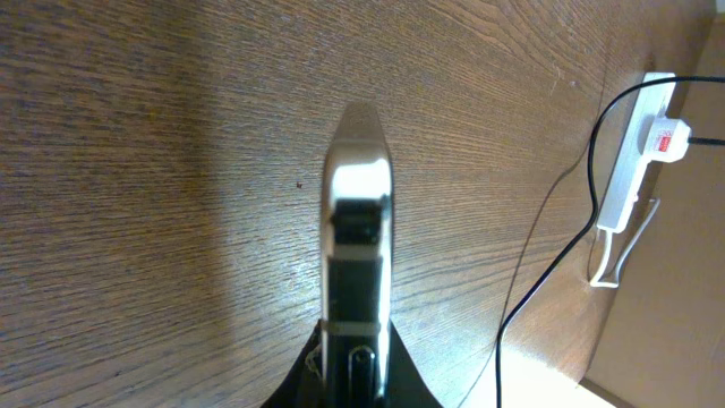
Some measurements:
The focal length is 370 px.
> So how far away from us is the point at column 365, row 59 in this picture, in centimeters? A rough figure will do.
Estimated at 15 centimeters.
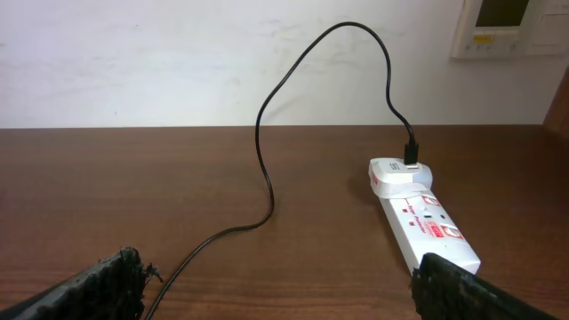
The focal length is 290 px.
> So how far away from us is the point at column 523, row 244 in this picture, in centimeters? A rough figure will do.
Estimated at 32 centimeters.
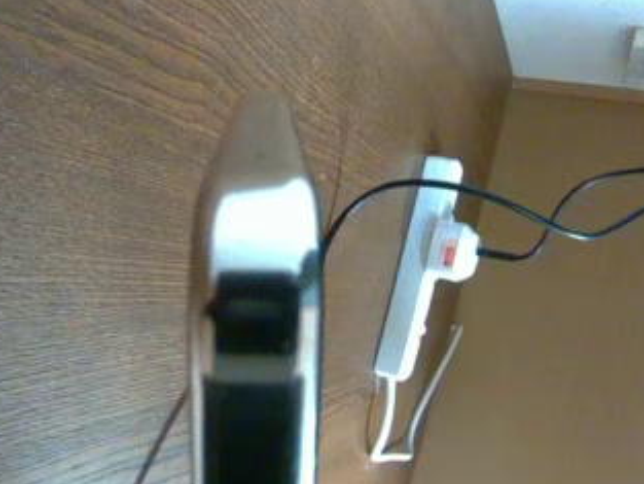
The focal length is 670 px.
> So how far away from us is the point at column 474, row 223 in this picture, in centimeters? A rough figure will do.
Estimated at 92 centimeters.
